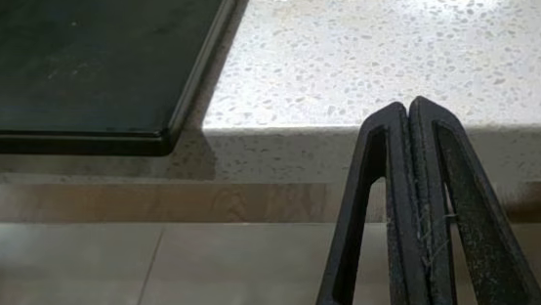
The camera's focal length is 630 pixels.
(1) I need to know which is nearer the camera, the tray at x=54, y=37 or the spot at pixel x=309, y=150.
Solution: The spot at pixel x=309, y=150
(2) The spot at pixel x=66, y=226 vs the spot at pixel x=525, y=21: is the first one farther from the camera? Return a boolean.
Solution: True
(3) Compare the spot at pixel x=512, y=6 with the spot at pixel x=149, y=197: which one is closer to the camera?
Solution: The spot at pixel x=512, y=6
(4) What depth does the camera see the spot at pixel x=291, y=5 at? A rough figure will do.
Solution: 35 centimetres
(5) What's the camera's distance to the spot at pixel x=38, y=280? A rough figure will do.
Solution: 132 centimetres
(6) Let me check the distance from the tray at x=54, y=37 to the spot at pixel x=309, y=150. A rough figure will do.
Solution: 16 centimetres
